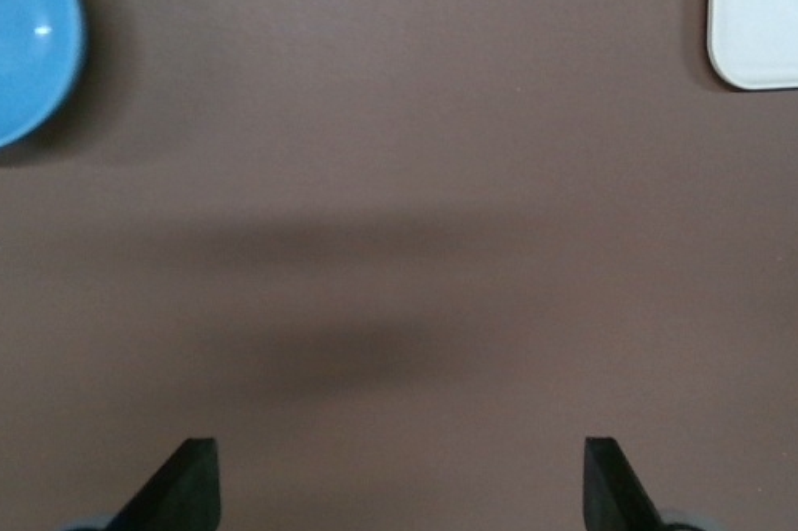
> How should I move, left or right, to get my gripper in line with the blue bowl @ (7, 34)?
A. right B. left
B
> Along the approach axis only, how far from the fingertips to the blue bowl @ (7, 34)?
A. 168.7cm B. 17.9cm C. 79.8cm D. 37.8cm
B
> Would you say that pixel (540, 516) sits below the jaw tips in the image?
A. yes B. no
A
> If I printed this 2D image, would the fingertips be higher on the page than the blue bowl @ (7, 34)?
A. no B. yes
A
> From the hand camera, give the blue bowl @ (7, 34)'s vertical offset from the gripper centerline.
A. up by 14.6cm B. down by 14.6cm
A
